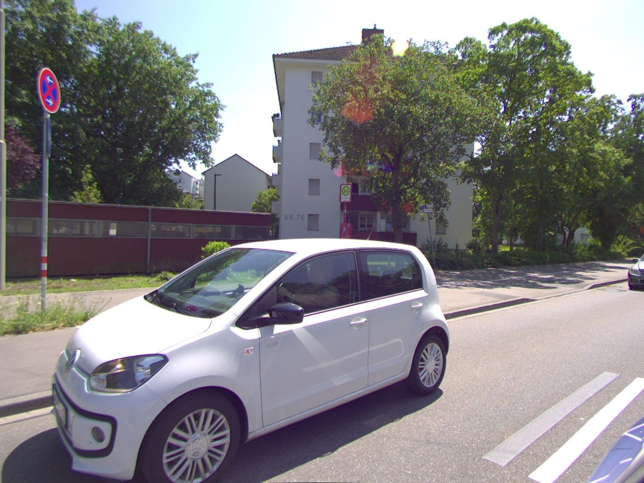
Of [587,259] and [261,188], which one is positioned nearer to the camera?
[587,259]

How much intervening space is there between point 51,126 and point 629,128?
42.5 m

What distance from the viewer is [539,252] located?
23.9m

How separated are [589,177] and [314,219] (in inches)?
720

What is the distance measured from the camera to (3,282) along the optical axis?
425 inches

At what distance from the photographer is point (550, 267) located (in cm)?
2098

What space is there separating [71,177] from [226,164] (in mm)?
32924

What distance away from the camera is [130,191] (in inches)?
1711

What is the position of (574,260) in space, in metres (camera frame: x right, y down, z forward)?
(16.68, 1.19, 26.65)

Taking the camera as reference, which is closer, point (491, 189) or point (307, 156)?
point (491, 189)

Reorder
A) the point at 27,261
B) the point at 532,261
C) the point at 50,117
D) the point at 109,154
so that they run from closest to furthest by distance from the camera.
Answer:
the point at 50,117, the point at 27,261, the point at 532,261, the point at 109,154

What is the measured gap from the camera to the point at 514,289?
11.6 metres

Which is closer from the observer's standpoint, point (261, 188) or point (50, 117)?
point (50, 117)

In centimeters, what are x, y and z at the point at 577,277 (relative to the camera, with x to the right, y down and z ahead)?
(991, 135, 1569)

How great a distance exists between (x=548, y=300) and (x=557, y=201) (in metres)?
15.8

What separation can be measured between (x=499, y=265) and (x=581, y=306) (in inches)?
425

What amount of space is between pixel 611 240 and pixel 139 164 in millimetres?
46712

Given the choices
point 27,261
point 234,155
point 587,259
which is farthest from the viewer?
point 234,155

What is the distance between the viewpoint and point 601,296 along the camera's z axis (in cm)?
1162

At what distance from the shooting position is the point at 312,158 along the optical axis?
30.7 m

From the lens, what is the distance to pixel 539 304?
9.79 meters

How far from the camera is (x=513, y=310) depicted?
8.87 metres

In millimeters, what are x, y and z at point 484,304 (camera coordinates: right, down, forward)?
(3593, 1349, 8958)
